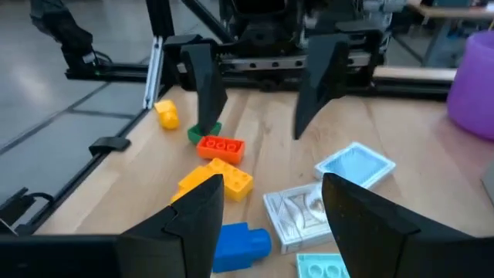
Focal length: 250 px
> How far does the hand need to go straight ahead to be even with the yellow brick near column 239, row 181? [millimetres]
175 mm
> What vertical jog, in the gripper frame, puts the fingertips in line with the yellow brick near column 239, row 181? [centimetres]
10.0 cm down
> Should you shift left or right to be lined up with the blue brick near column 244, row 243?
Left
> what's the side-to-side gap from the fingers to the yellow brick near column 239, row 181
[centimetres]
2.2 cm to the left
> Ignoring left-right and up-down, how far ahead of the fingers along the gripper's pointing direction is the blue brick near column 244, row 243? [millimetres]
86 mm
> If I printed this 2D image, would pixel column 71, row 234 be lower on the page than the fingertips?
Yes
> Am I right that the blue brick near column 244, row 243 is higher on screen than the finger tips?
No
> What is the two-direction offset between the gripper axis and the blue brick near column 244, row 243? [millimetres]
15 mm to the left / 114 mm down
